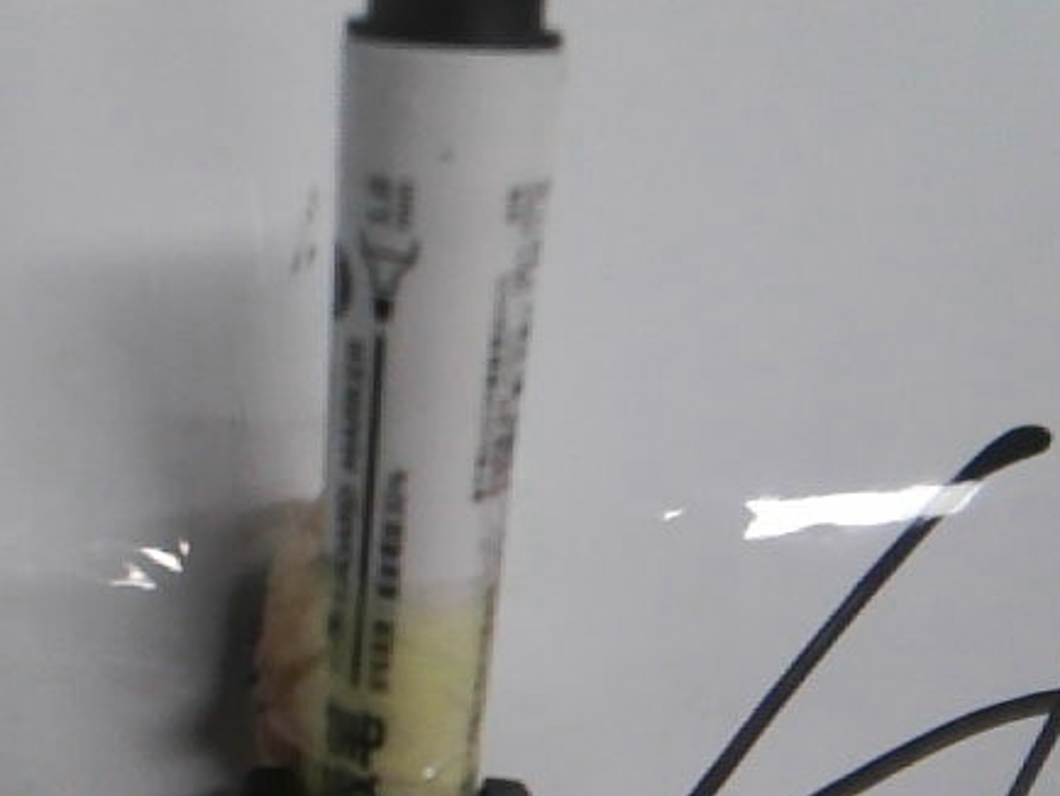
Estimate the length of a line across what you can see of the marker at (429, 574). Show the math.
True size ≈ 1.5 cm
Opposite edges: (320, 567), (498, 579)
Apparent size = sqrt((498 - 320)^2 + (579 - 567)^2) = 178 px
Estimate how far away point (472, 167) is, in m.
0.080
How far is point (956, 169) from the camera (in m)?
0.150
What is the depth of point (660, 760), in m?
0.150
